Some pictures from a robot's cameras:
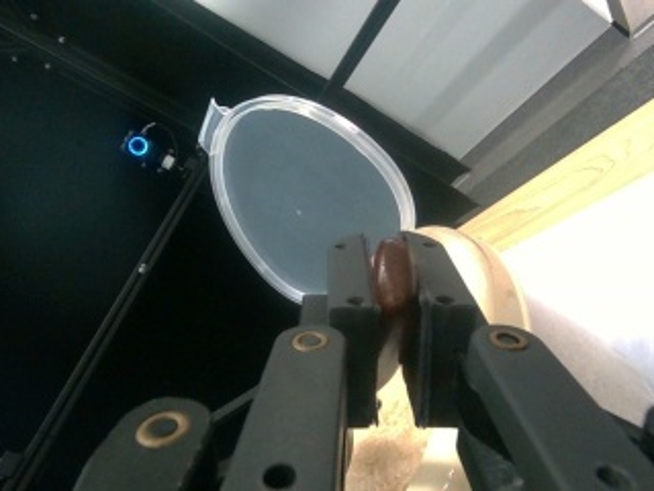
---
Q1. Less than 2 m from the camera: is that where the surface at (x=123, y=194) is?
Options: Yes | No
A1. Yes

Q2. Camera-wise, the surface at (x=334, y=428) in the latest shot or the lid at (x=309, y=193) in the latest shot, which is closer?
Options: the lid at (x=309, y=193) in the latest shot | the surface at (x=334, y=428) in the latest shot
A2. the surface at (x=334, y=428) in the latest shot

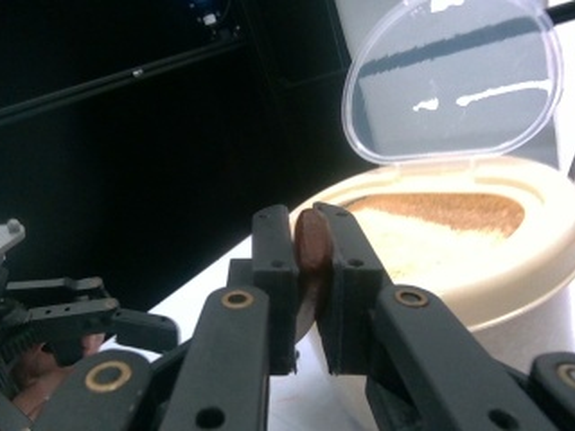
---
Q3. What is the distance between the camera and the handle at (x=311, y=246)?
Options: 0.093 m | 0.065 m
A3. 0.093 m

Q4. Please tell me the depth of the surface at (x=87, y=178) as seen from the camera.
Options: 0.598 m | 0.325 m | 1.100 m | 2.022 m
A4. 1.100 m

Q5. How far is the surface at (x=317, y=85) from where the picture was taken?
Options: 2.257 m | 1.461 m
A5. 1.461 m

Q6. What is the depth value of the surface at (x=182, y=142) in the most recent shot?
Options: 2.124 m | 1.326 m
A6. 1.326 m

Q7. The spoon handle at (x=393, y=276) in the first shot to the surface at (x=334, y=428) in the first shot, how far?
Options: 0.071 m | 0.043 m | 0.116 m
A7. 0.043 m

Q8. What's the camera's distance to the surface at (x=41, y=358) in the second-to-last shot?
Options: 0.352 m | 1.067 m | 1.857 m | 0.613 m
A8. 1.067 m

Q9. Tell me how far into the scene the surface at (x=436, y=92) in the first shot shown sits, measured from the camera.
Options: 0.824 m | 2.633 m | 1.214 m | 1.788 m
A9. 1.788 m

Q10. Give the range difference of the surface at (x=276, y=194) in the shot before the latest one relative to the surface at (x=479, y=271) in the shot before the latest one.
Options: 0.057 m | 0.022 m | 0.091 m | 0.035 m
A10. 0.091 m

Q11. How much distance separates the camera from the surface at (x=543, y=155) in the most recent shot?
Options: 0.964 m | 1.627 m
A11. 1.627 m

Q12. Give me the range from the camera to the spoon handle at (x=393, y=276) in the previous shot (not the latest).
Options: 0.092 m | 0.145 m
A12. 0.092 m

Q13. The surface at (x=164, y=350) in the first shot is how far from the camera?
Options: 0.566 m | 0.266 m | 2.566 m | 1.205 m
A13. 1.205 m

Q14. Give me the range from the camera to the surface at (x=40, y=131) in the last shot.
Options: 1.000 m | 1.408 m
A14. 1.000 m

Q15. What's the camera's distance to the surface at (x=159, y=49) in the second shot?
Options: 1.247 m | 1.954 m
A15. 1.247 m

